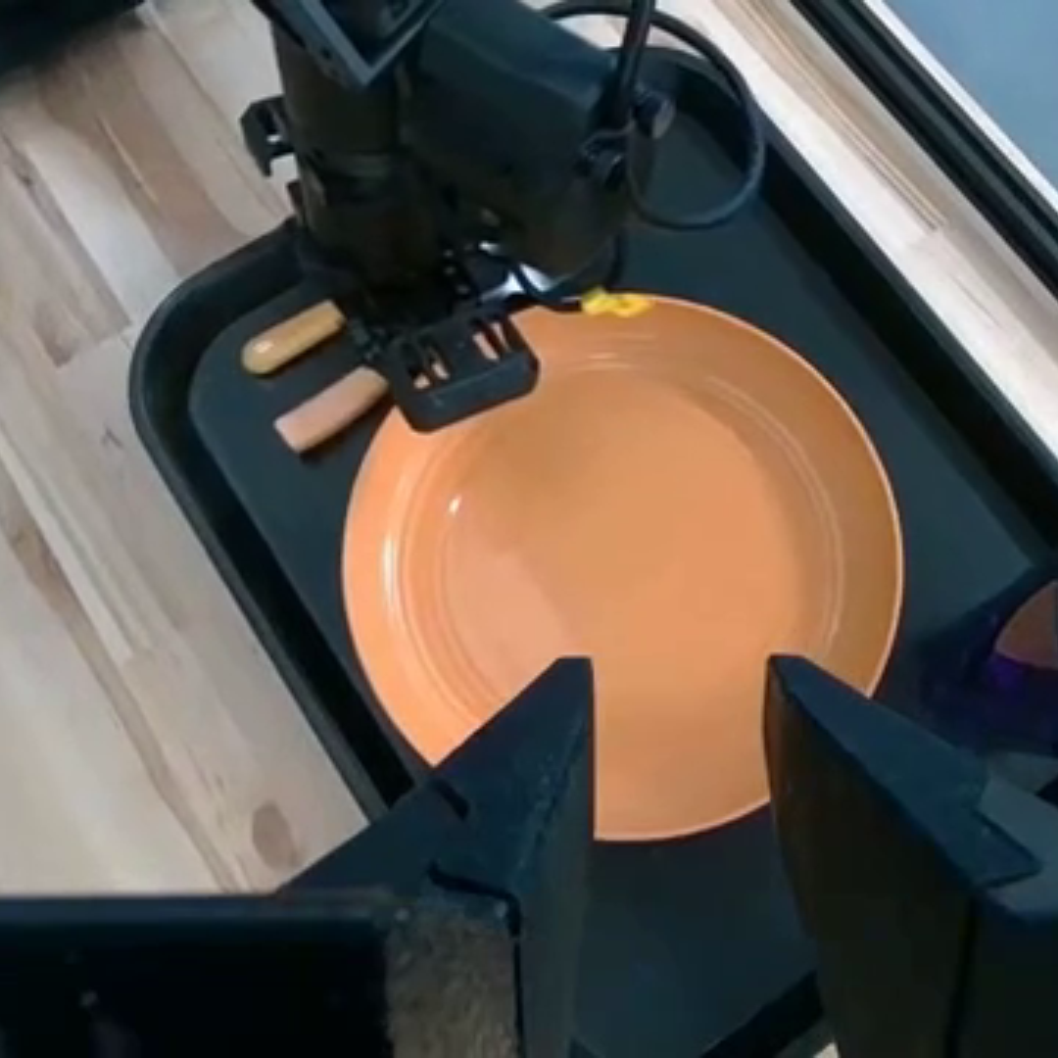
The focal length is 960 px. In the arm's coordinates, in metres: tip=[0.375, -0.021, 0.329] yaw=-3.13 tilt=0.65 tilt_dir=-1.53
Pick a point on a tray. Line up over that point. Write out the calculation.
Tray: pixel (695, 956)
Where the gripper would land: (645, 782)
Gap right in the picture ≈ 0.021 m
Gap up in the picture ≈ -0.073 m
Picture right, in the arm's axes = (cos(yaw), sin(yaw)) = (cos(-3.13), sin(-3.13)) = (-1.000, -0.012)
Picture up, in the arm's axes = (-sin(yaw), cos(yaw)) = (0.012, -1.000)
Move = gap right * picture right + gap up * picture up = 0.021 * (-1.000, -0.012) + (-0.073) * (0.012, -1.000) = (-0.022, 0.073) m
Target = tip + move = (0.375, -0.021) + (-0.022, 0.073) = (0.353, 0.052) m
Distance to move = sqrt((-0.022)^2 + 0.073^2) = 0.076 m
Already lined up (within 0.02 m)? 0.076 >= 0.02, so no
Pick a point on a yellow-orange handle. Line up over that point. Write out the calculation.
Yellow-orange handle: pixel (310, 324)
Where the gripper would land: (645, 782)
Gap right in the picture ≈ -0.166 m
Gap up in the picture ≈ 0.224 m
Picture right, in the arm's axes = (cos(yaw), sin(yaw)) = (cos(-3.13), sin(-3.13)) = (-1.000, -0.012)
Picture up, in the arm's axes = (-sin(yaw), cos(yaw)) = (0.012, -1.000)
Move = gap right * picture right + gap up * picture up = -0.166 * (-1.000, -0.012) + 0.224 * (0.012, -1.000) = (0.169, -0.222) m
Target = tip + move = (0.375, -0.021) + (0.169, -0.222) = (0.544, -0.243) m
Distance to move = sqrt(0.169^2 + (-0.222)^2) = 0.279 m
Already lined up (within 0.02 m)? 0.279 >= 0.02, so no
